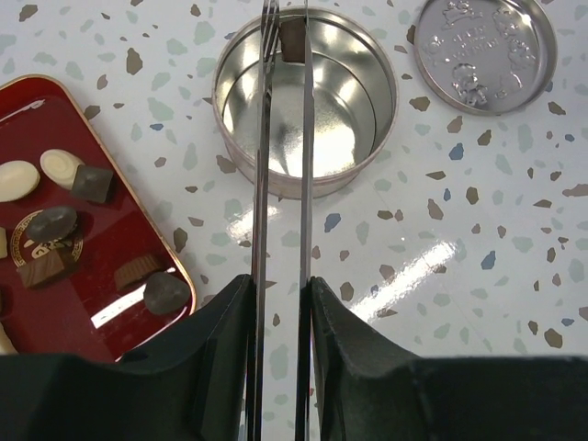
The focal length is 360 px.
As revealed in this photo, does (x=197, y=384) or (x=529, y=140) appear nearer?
(x=197, y=384)

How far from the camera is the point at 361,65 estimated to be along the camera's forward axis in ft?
0.951

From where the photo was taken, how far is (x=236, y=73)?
0.279 metres

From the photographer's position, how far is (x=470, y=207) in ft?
1.060

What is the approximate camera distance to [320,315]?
0.328 ft

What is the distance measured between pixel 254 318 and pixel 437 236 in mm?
228

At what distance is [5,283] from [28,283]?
0.031 meters

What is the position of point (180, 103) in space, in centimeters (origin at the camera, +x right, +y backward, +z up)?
(-10.4, -31.2, 10.5)

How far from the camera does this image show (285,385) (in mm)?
290

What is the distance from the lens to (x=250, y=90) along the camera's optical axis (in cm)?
29.6

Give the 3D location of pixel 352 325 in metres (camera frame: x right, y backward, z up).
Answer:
(0.013, -0.091, -0.026)

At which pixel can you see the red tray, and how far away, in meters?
(92, 303), 0.283 meters

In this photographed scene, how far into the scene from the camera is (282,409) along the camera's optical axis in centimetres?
28.7

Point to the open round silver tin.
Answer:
[367,147]

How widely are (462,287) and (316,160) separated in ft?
0.557

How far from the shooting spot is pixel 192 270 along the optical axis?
0.967 ft

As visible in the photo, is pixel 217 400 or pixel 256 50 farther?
pixel 256 50

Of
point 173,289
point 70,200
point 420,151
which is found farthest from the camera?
point 420,151

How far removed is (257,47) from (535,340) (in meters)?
0.343
